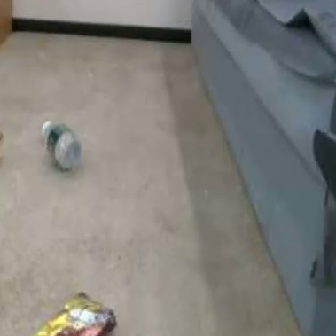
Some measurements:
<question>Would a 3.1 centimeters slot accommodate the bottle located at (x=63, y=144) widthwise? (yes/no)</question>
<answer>No.</answer>
